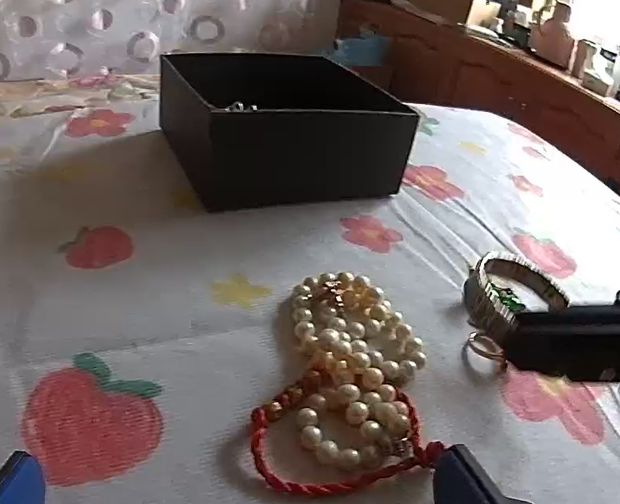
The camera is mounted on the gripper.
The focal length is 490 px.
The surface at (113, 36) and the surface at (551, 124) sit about 1700 mm from each other.
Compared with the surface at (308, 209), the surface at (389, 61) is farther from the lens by 1691 mm.
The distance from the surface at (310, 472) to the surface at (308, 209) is 164 mm.
